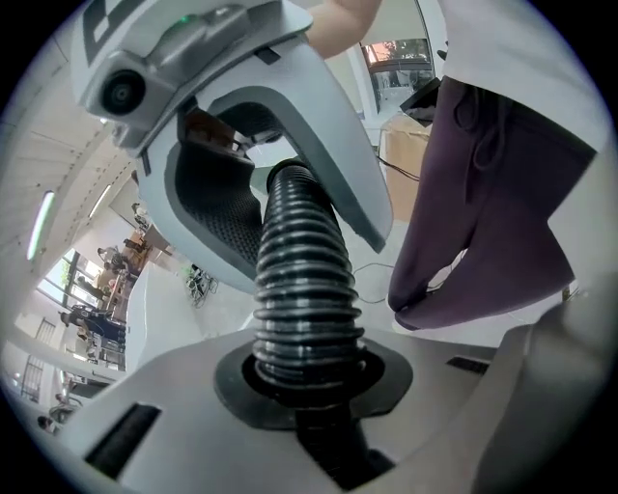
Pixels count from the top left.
Operator: Now find how far the surface at (185, 336) is from the surface at (229, 315).
Options: 31.9 inches | 18.2 inches
Robot: 18.2 inches
Operator: Now find how far the surface at (385, 156) is from the surface at (196, 280).
Options: 42.7 inches | 80.6 inches | 22.6 inches | 12.0 inches
Robot: 80.6 inches
Operator: Now find how far the surface at (349, 244) is from the surface at (377, 260).
Options: 63.9 inches | 34.2 inches | 9.8 inches | 18.4 inches
Robot: 9.8 inches
Operator: Which one's further back, the surface at (377, 260) or the surface at (213, 287)?
Options: the surface at (213, 287) | the surface at (377, 260)
Robot: the surface at (213, 287)
Operator: Determine whether the surface at (196, 280) or the surface at (349, 244) is closer to the camera.
Options: the surface at (196, 280) | the surface at (349, 244)
Robot: the surface at (349, 244)
Operator: Tell me how far into the scene the surface at (385, 156) sits, measured from the camera.
Options: 8.2 inches | 12.6 inches | 29.5 inches | 19.3 inches
Robot: 29.5 inches
